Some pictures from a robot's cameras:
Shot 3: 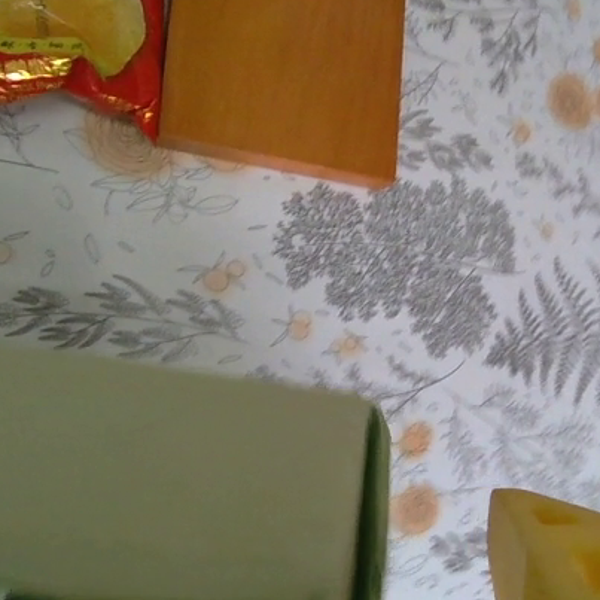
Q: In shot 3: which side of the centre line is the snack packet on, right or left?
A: left
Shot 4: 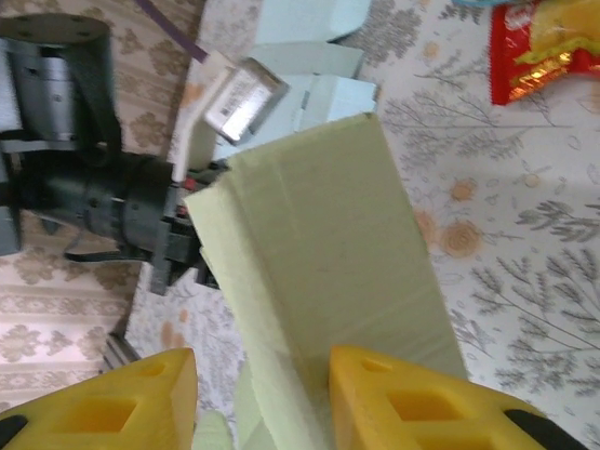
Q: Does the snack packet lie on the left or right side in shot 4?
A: right
